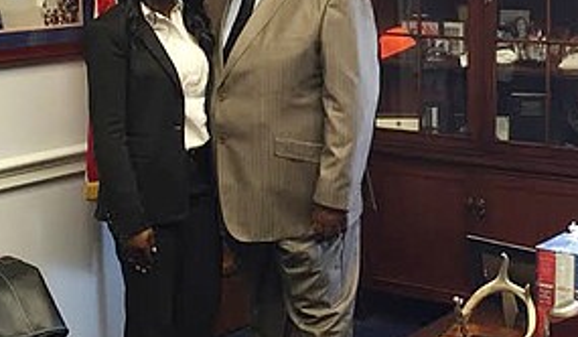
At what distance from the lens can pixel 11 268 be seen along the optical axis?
298 centimetres

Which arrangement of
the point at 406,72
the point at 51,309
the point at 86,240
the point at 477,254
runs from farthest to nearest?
the point at 406,72, the point at 86,240, the point at 51,309, the point at 477,254

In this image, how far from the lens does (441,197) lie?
4332mm

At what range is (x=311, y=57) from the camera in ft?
10.4

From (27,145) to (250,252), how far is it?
0.73 m

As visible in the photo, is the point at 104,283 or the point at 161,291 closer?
the point at 161,291

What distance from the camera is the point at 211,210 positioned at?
3.31 m

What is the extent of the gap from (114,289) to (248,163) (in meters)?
0.90

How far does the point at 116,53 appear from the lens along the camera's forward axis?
3.14m

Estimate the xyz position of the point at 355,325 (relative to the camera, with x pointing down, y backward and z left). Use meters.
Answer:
(0.59, -4.58, -0.25)

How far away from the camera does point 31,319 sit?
9.48ft

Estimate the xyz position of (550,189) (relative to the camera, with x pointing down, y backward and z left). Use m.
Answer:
(0.07, -4.08, -0.88)

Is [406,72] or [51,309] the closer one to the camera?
[51,309]

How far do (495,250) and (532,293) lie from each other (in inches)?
4.1

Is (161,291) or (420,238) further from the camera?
(420,238)

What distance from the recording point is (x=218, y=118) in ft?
10.7

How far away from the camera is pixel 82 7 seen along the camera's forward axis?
3657 millimetres

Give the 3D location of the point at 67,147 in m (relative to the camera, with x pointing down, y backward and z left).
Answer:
(-0.06, -3.68, 0.65)

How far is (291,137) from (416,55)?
1.33 m

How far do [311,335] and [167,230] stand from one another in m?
0.49

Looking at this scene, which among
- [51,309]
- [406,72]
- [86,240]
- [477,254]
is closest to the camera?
[477,254]

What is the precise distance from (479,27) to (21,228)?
1.67 metres

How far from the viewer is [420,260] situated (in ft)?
14.5
